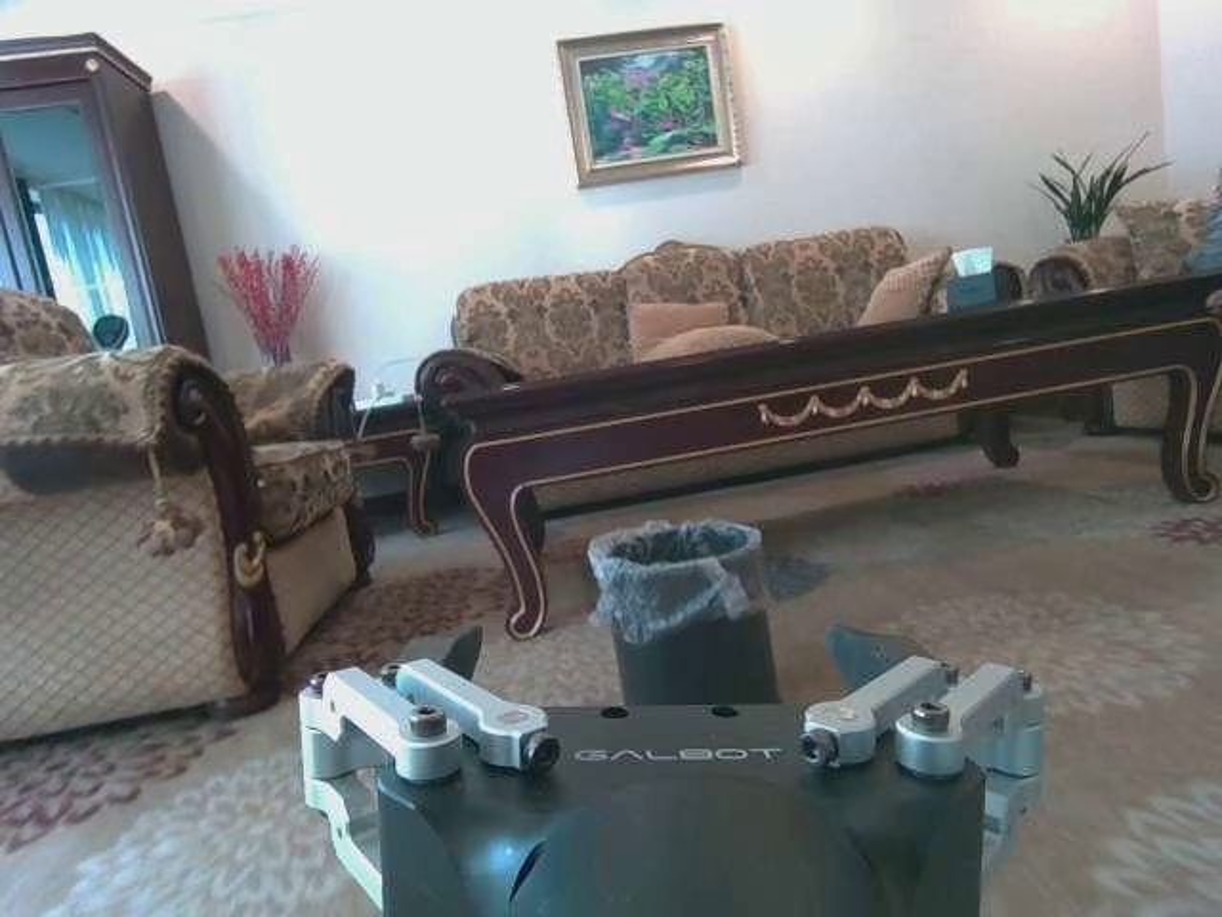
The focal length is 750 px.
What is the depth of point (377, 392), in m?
2.835
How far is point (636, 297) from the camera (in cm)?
336.6
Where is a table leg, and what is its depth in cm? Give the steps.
Position in the image: (1186, 434)
Edges: (1189, 371), (1189, 501)
Apparent size = 501 - 371 = 130 px
Real size: about 29.5 cm
Depth = focal length * real size / apparent size = 750 * 29.5 / 130 = 170.2 cm
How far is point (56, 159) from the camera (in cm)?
299.2
